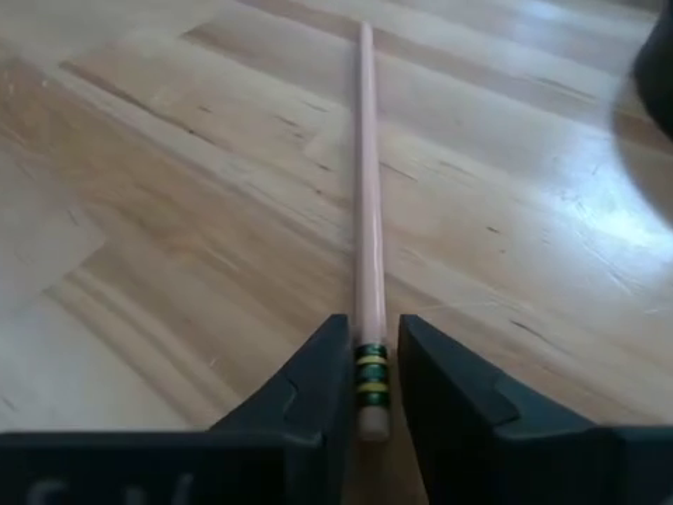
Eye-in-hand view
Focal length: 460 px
Seen from the camera, the wooden pencil seen at <366, 184> lies at a depth of 14.4cm.
In the real scene, pixel <208, 394> and the wooden pencil seen at <366, 184> are separated by 7.7cm, point to point.
Pixel <603, 192> sits 14.9cm from the camera.
